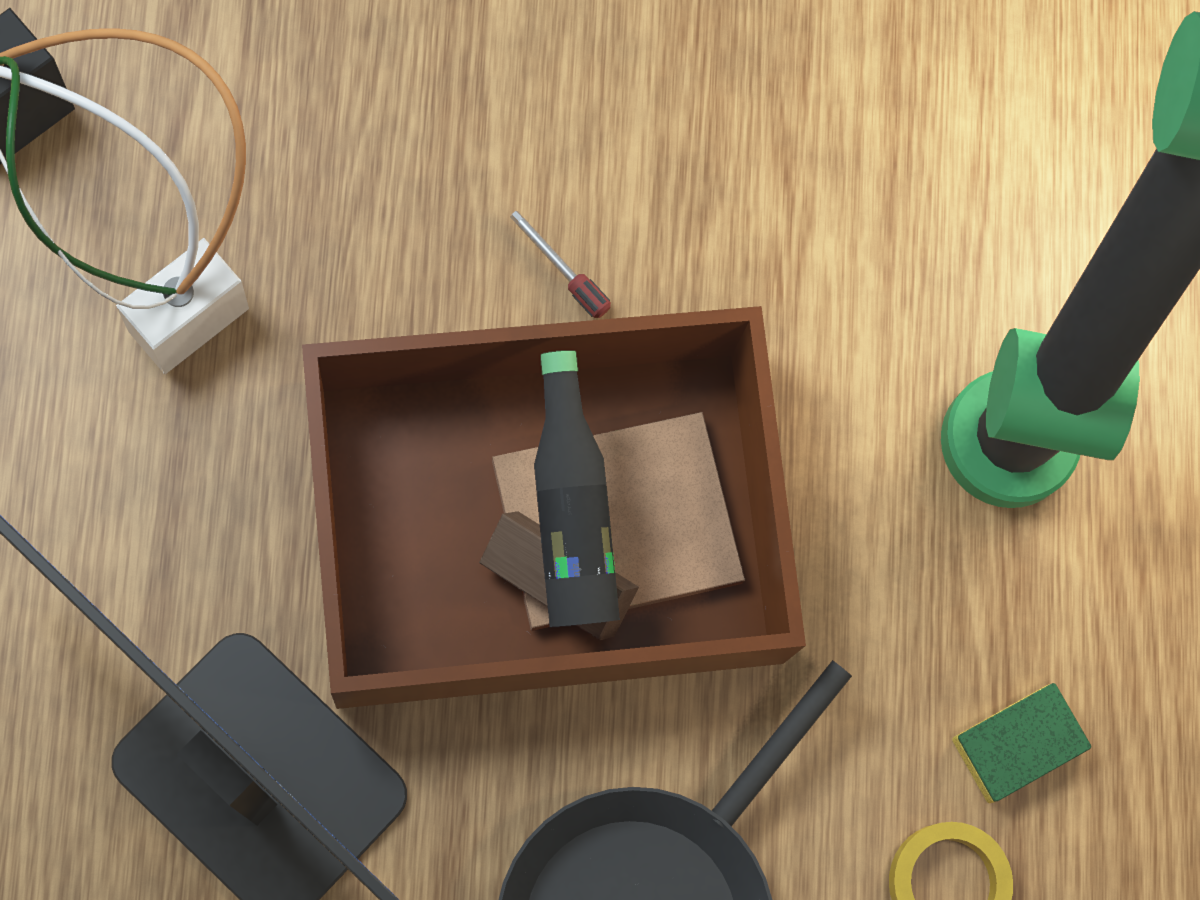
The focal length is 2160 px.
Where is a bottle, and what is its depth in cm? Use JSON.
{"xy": [573, 505], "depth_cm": 180.6}
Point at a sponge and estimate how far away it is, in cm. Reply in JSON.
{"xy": [1021, 743], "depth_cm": 191.1}
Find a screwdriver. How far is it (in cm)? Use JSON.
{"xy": [576, 282], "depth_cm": 198.2}
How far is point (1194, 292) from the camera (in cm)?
205.0
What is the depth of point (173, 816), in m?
1.857
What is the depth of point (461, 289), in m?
1.994
